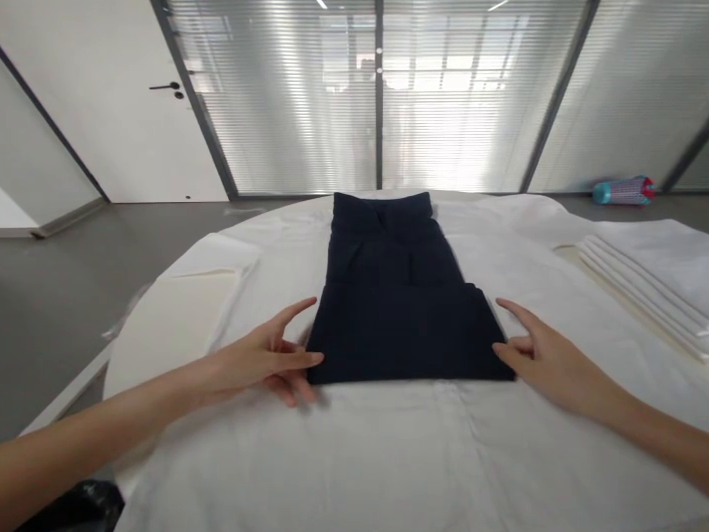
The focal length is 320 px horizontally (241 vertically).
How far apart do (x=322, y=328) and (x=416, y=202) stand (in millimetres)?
410

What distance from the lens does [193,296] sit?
465 mm

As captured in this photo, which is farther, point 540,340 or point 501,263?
point 501,263

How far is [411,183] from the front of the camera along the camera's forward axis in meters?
3.734

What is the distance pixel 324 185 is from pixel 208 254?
3.888m

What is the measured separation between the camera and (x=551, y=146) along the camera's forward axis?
6.954 feet

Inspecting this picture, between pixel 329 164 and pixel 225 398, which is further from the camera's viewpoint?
pixel 329 164

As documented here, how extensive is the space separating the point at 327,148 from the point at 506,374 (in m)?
5.032

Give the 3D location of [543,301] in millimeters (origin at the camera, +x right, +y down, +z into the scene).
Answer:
(247, 61, 411)

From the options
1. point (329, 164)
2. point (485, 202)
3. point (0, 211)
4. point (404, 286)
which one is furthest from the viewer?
point (329, 164)

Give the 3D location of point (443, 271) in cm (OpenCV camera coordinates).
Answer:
(12.8, 0.9, 45.1)

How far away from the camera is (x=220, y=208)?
233.4 cm

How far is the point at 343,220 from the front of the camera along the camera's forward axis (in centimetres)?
59.9

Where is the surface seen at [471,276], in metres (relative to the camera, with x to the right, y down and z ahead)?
(0.174, 0.019, 0.465)

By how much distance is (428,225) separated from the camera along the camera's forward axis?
573 mm

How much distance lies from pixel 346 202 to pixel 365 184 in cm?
285.4

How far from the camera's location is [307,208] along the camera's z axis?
703mm

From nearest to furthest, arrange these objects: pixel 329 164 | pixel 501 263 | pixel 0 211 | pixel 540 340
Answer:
pixel 540 340
pixel 501 263
pixel 0 211
pixel 329 164

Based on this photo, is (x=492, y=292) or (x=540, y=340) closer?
(x=540, y=340)

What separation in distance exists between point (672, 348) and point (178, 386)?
493mm

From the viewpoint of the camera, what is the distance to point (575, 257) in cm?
48.4

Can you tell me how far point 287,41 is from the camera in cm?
283.8

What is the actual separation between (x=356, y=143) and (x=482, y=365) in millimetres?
3880
